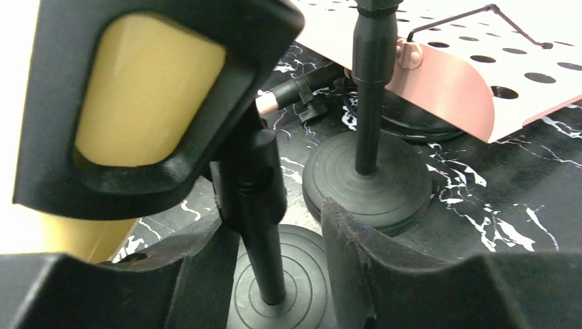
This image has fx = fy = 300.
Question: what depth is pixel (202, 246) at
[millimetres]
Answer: Its depth is about 83 mm.

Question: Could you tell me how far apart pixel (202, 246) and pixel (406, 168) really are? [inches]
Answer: roughly 8.1 in

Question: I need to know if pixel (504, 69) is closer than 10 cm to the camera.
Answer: no

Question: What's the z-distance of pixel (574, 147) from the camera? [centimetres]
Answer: It's roughly 25.6 cm from the lens.

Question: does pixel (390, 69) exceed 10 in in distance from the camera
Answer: no

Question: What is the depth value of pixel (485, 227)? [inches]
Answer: About 8.8 in from the camera.

